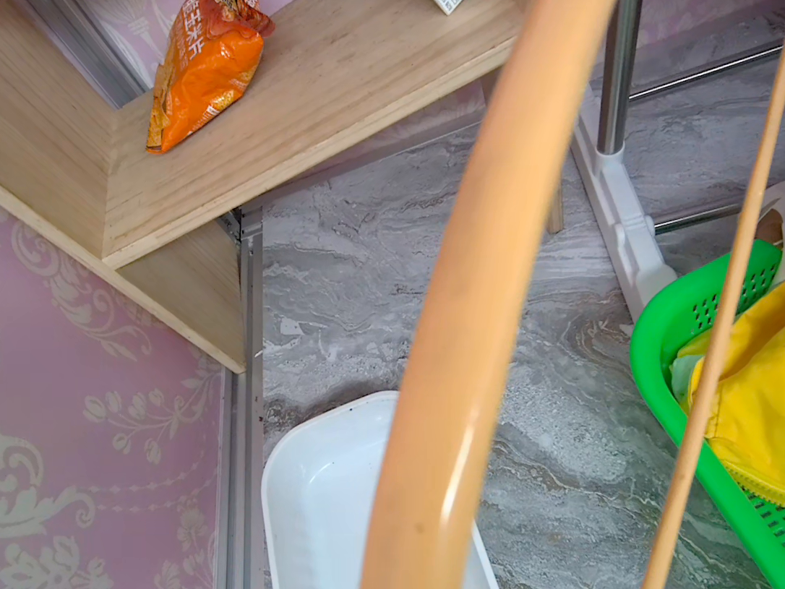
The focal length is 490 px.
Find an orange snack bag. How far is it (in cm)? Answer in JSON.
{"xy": [220, 26], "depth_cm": 37.7}
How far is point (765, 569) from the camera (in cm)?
26.8
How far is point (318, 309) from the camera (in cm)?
56.9
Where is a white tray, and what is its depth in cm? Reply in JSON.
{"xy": [322, 468], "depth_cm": 47.1}
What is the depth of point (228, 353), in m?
0.56
